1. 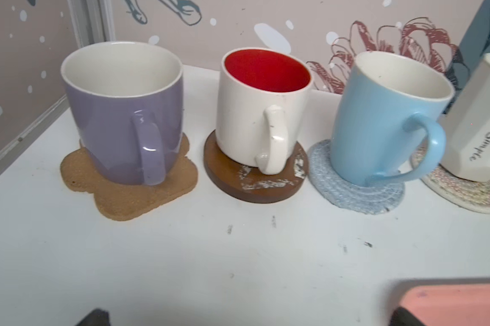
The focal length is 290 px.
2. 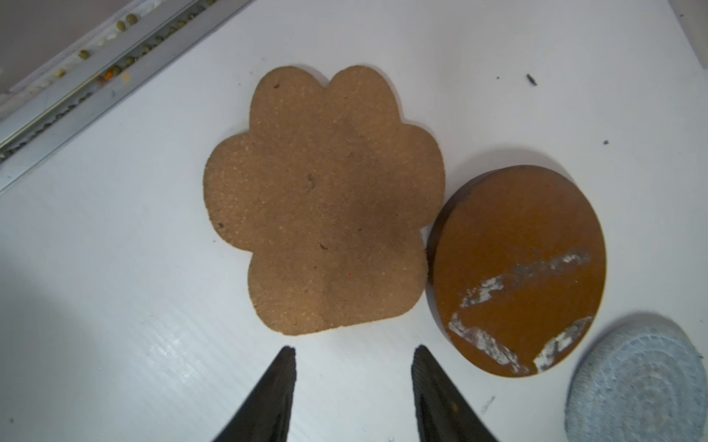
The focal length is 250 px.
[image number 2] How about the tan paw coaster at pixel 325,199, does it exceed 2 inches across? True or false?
True.

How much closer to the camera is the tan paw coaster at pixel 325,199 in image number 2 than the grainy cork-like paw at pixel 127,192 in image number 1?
4.7 inches.

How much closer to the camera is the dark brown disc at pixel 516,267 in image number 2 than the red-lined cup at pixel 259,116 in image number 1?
3.8 inches.

